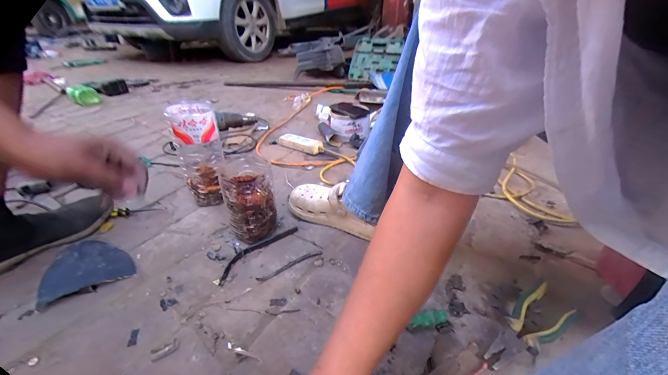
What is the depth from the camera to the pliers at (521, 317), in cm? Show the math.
Edge pixels: (547, 289), (483, 355)
Physical size parallel to the image plane ~ 14.0 cm
Apparent size = sqrt((547 - 483)**2 + (355 - 289)**2) = 92 px
Focal length ~ 280 px
Distance = focal length * physical size / apparent size = 280 * 14.0 / 92 = 42.6 cm
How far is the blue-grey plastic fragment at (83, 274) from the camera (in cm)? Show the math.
Edge pixels: (35, 304), (135, 265)
Physical size parallel to the image plane ~ 20.0 cm
Apparent size = sqrt((135 - 35)**2 + (304 - 265)**2) = 107 px
Distance = focal length * physical size / apparent size = 280 * 20.0 / 107 = 52.3 cm
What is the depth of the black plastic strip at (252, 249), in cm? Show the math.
Edge pixels: (216, 285), (295, 226)
Physical size parallel to the image plane ~ 20.2 cm
Apparent size = sqrt((295 - 216)**2 + (285 - 226)**2) = 99 px
Distance = focal length * physical size / apparent size = 280 * 20.2 / 99 = 57.1 cm
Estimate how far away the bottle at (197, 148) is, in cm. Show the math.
Edge pixels: (184, 101), (215, 205)
Physical size parallel to the image plane ~ 26.1 cm
Apparent size = sqrt((215 - 184)**2 + (205 - 101)**2) = 109 px
Distance = focal length * physical size / apparent size = 280 * 26.1 / 109 = 67.0 cm
